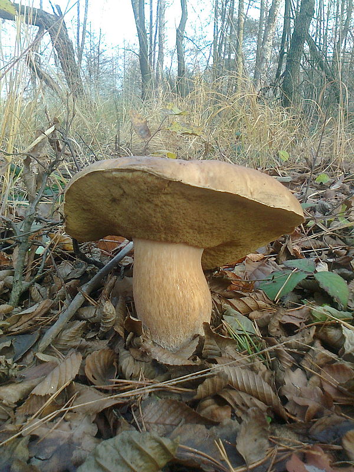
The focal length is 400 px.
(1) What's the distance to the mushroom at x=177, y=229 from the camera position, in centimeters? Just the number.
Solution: 28.9
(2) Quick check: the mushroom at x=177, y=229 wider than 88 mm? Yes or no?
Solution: Yes
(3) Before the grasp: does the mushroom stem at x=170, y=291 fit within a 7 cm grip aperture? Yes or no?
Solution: Yes
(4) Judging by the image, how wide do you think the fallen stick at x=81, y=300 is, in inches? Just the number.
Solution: 0.3
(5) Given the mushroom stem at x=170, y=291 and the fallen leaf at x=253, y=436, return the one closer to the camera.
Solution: fallen leaf
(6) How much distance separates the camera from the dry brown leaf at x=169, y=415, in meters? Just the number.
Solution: 0.244
